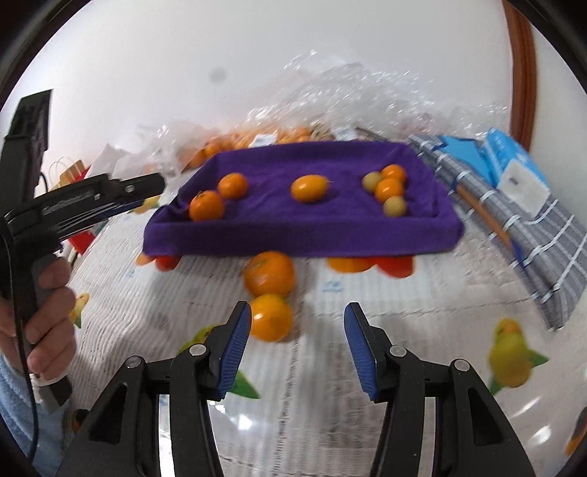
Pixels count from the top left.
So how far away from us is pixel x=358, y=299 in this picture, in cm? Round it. 17
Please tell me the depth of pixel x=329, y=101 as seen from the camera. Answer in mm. 386
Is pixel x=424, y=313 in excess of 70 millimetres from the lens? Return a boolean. True
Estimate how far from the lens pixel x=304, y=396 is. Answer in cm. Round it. 12
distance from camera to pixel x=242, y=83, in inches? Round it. 16
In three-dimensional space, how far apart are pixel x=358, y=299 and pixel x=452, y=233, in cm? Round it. 11
